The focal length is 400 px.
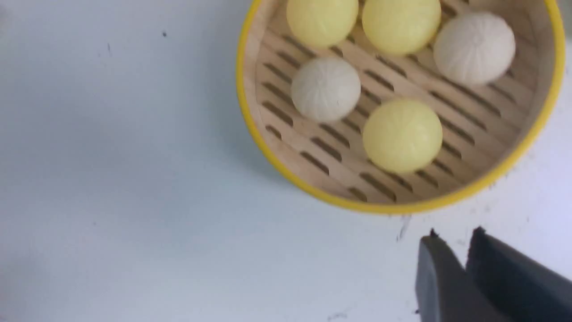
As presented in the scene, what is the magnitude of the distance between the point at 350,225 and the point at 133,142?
24.1cm

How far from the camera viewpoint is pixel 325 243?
0.36 metres

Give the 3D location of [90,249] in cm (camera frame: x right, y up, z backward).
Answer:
(-21.9, -8.7, -43.7)

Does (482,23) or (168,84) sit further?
(168,84)

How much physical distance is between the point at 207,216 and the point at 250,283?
7.6 cm

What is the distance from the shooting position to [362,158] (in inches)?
12.65

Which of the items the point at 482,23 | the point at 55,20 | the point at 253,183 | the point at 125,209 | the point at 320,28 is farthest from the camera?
the point at 55,20

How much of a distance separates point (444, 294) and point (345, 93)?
0.22m

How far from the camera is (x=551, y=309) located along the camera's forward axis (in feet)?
0.26

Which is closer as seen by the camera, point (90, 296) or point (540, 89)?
point (540, 89)

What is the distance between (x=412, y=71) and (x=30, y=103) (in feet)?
1.41

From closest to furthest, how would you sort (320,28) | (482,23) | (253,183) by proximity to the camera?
(482,23), (320,28), (253,183)

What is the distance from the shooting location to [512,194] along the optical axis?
0.31m

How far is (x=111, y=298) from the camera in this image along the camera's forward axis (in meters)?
0.43

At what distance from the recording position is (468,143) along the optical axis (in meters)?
0.30

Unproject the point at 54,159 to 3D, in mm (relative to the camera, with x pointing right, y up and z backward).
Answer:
(-270, 10, -458)

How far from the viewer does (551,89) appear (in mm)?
265

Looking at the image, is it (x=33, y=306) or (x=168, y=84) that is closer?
(x=168, y=84)

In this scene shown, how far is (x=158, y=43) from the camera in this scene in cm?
42.0

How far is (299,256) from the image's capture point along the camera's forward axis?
36.5cm

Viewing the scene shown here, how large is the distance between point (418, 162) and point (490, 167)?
0.05 m

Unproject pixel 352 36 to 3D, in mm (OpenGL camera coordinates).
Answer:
(46, 104, -321)
